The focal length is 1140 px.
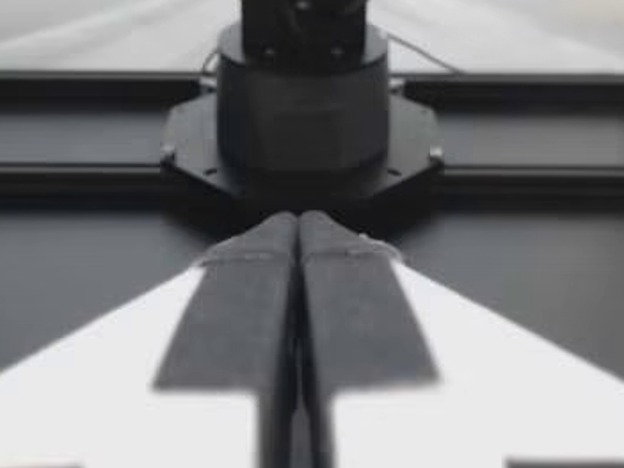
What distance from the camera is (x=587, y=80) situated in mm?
923

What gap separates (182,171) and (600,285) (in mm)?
292

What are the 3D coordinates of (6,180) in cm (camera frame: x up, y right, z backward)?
(3.8, -21.5, -79.6)

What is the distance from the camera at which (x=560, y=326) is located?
65.4 centimetres

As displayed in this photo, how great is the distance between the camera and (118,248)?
2.409ft

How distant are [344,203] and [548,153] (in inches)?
7.61

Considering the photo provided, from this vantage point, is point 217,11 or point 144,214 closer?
point 144,214

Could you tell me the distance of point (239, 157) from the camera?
77.2cm

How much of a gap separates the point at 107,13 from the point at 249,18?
0.38 metres

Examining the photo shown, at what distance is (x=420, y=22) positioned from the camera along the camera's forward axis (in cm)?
102.2

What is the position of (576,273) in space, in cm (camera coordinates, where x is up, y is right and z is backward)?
(-2.4, 16.3, -70.3)

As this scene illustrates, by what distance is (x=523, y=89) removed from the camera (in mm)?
921

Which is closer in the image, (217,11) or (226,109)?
(226,109)

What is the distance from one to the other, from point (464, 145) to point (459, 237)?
0.452ft

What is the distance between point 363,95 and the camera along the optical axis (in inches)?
29.21

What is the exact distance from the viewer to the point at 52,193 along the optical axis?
79.6 centimetres

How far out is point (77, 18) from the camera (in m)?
1.06

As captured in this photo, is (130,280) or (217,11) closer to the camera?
(130,280)

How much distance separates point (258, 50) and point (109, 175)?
14.9cm

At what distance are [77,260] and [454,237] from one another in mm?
243

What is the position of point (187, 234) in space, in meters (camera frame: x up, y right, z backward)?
(0.000, -0.082, -0.751)
